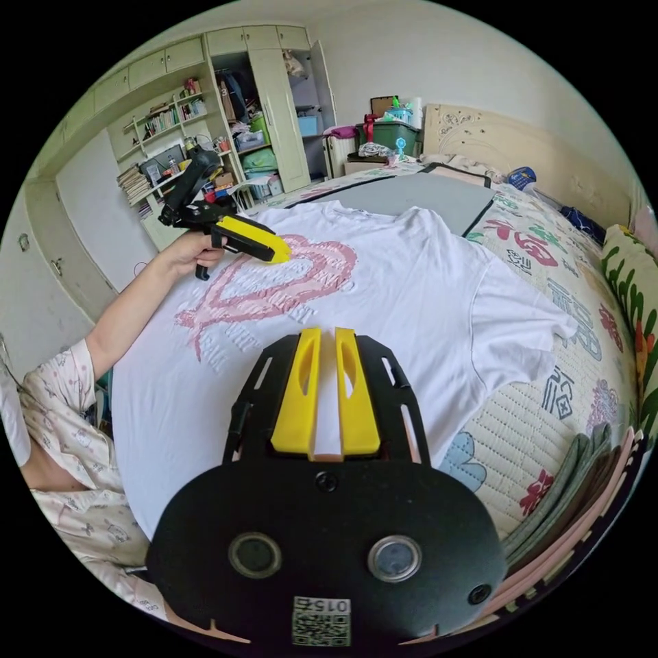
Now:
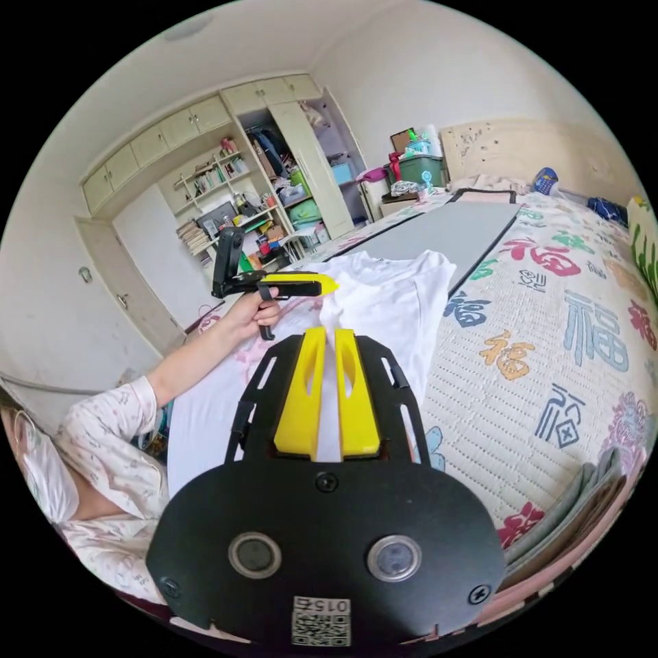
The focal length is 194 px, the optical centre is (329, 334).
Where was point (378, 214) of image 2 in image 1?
[340, 172]
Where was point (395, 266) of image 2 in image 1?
[376, 219]
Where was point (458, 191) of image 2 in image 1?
[431, 164]
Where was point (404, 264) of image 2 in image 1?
[387, 219]
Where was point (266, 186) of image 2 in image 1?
[224, 129]
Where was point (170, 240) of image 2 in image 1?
[109, 191]
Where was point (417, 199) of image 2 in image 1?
[386, 163]
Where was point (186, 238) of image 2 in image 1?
[126, 185]
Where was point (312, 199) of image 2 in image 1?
[270, 147]
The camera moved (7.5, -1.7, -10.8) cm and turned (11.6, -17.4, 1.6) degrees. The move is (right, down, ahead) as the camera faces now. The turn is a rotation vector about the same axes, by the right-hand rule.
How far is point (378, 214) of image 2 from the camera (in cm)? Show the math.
In image 1: (340, 172)
Lens distortion: too large to triangulate
Depth by eye ≈ 296.2 cm
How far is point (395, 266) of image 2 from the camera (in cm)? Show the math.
In image 1: (376, 219)
Lens distortion: too large to triangulate
Depth by eye ≈ 65.4 cm
